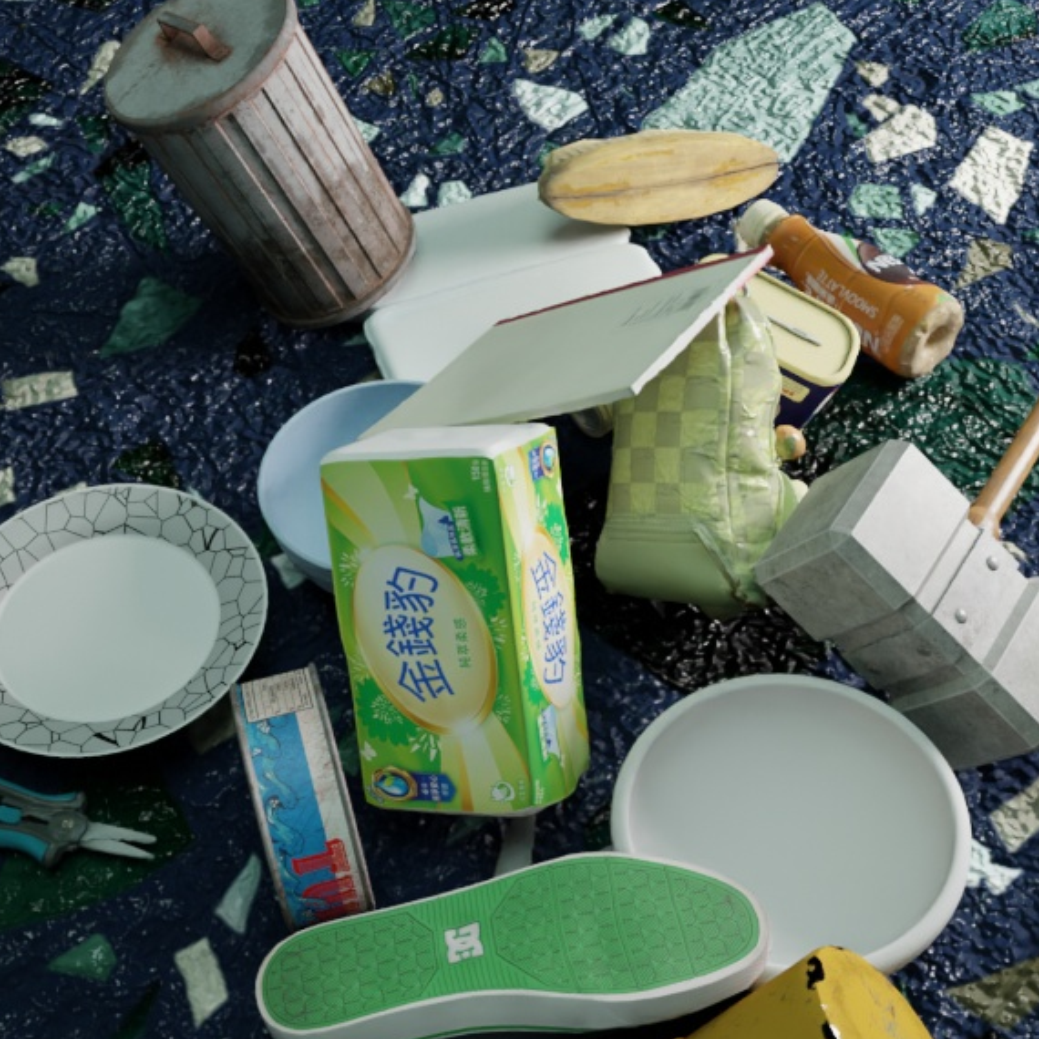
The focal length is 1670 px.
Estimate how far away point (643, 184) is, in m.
1.141
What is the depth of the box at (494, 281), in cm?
114.7
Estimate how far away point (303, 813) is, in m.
0.826
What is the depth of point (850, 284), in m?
1.077
